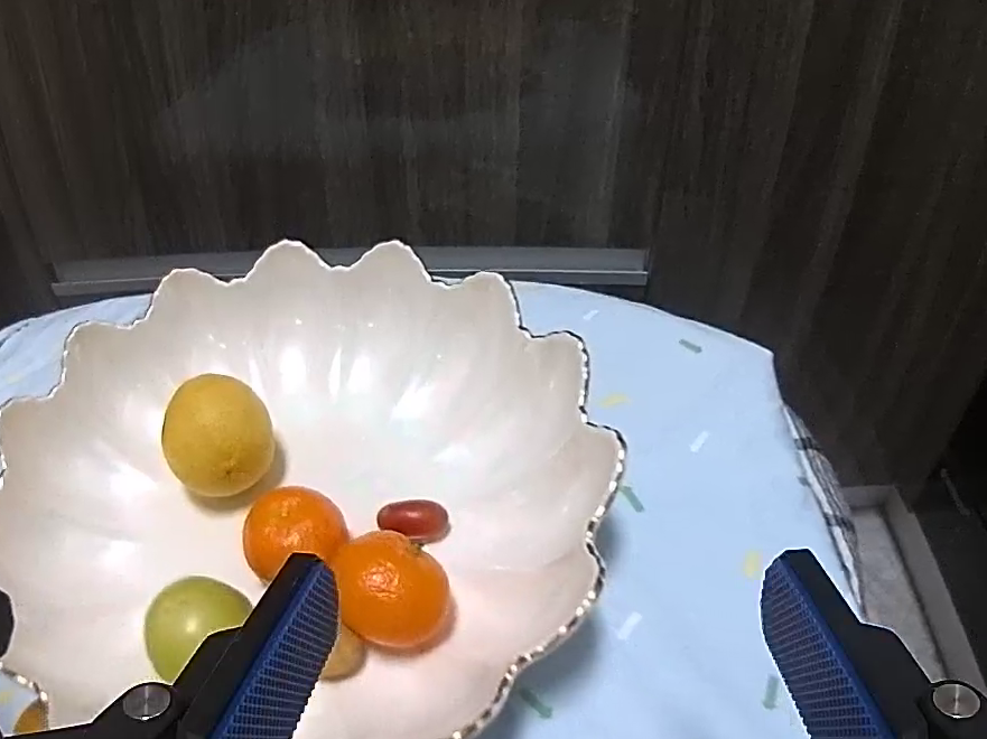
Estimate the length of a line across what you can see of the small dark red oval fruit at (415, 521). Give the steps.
True size: about 3.1 cm
Endpoints: (376, 521), (448, 521)
Apparent size = 448 - 376 = 72 px
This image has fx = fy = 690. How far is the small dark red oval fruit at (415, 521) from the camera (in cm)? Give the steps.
Distance from the camera = focal length * true size / apparent size = 690 * 3.1 / 72 = 29.7 cm
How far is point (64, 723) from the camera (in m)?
0.159
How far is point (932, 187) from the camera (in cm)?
54.2
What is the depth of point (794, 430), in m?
0.360
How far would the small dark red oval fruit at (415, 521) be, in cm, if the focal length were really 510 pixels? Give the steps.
Distance from the camera = focal length * true size / apparent size = 510 * 3.1 / 72 = 22.0 cm
